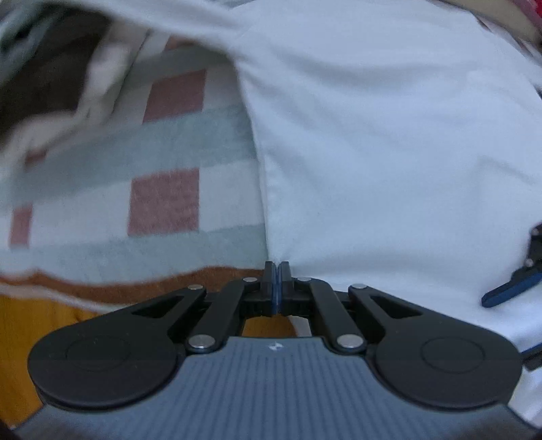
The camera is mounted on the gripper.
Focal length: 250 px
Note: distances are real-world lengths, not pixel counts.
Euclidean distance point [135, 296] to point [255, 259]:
11.1 cm
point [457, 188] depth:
17.6 cm
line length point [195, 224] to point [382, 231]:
14.5 cm
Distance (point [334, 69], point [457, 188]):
15.7 cm
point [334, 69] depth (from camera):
20.7 cm
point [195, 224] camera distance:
20.0 cm
